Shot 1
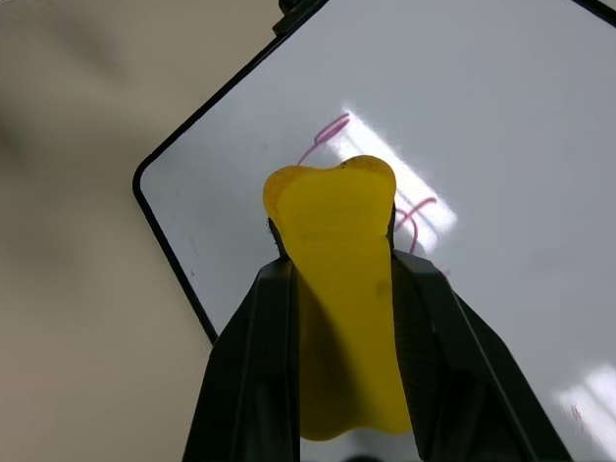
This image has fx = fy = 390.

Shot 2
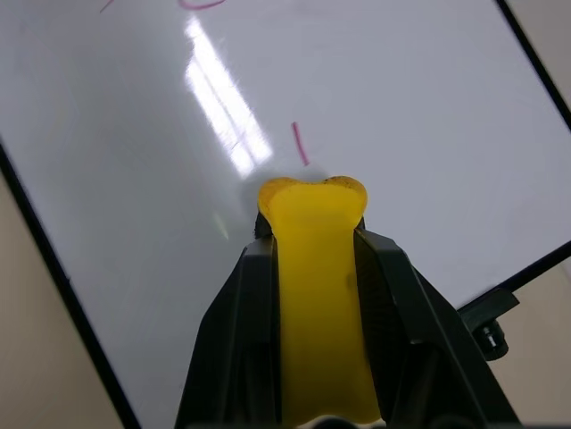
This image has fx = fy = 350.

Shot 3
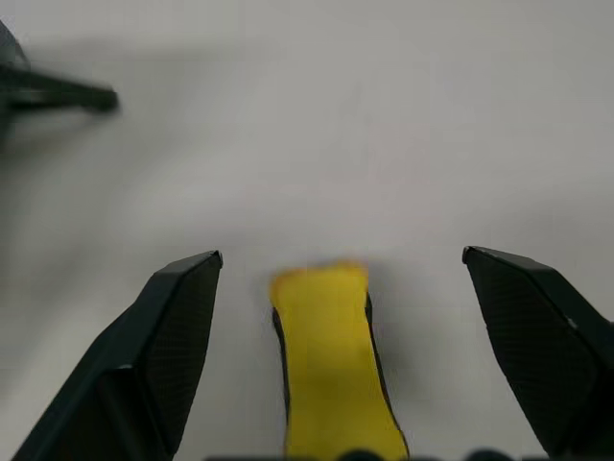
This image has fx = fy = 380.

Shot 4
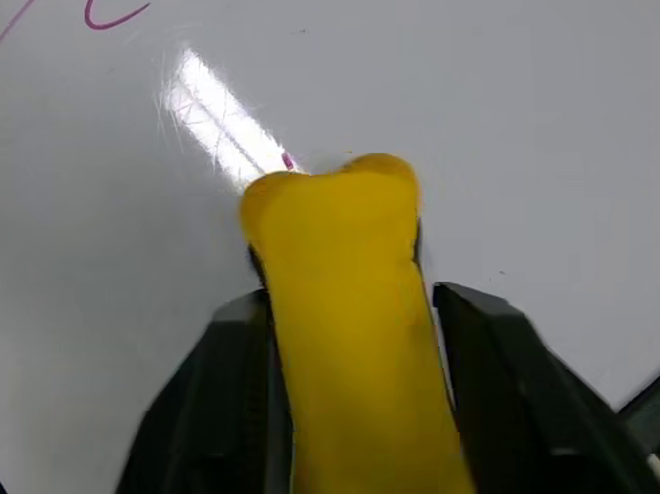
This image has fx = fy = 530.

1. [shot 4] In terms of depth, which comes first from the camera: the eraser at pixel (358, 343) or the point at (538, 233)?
The nearer one is the eraser at pixel (358, 343).
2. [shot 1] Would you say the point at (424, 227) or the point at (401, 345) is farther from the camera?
The point at (424, 227) is farther.
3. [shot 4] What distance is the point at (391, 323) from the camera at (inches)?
3.9 inches from the camera.
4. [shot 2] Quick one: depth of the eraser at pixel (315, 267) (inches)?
3.5 inches from the camera.
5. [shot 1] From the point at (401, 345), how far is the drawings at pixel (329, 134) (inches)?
roughly 3.8 inches
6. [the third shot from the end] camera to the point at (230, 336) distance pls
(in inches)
Depth: 2.5 inches.
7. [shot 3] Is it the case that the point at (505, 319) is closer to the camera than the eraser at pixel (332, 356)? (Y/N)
Y
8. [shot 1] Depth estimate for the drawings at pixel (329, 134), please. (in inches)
The camera is 6.2 inches from the drawings at pixel (329, 134).
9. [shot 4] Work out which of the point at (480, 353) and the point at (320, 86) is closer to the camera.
I'd say the point at (480, 353).
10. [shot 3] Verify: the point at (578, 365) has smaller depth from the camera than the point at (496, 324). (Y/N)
Y
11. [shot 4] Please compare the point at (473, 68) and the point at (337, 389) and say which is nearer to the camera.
The point at (337, 389) is nearer.
